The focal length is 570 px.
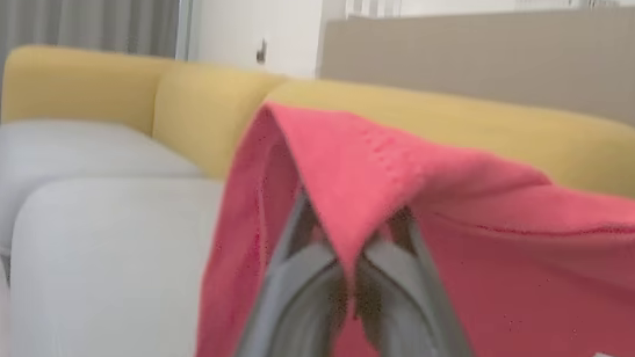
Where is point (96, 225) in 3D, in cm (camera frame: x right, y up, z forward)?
(-41.4, -8.7, 110.4)

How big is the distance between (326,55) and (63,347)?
4.635ft

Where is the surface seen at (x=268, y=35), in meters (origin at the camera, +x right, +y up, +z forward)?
(-0.202, 0.601, 2.352)

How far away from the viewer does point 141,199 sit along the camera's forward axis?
4.159 ft

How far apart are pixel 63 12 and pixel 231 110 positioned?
202.1 centimetres

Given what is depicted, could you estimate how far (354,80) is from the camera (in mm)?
1772

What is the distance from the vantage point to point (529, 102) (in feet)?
3.852

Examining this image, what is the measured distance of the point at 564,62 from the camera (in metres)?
1.093

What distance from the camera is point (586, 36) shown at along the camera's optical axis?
1049 mm

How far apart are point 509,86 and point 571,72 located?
16.1cm

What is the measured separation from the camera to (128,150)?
1912 millimetres

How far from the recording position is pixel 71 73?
262.3 cm

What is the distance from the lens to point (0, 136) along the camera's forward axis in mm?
2214

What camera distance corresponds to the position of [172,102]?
95.25 inches

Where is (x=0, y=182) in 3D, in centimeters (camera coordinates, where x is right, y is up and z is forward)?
(-95.4, -1.0, 176.0)
